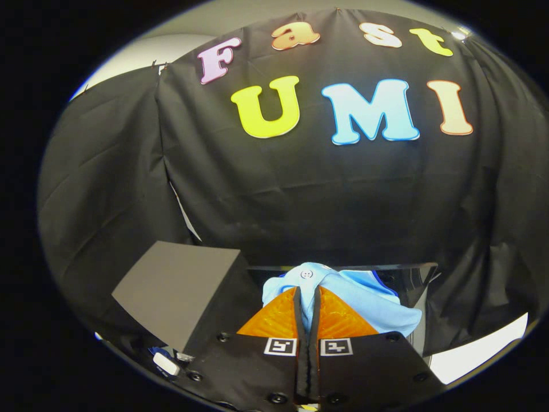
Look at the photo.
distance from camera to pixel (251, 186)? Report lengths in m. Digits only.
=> 0.911
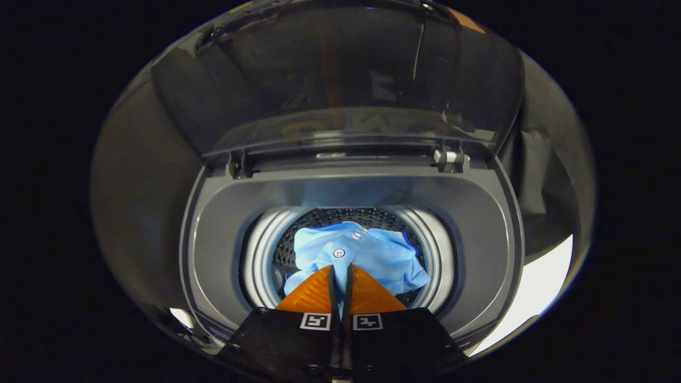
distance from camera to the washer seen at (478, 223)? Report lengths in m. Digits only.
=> 0.139
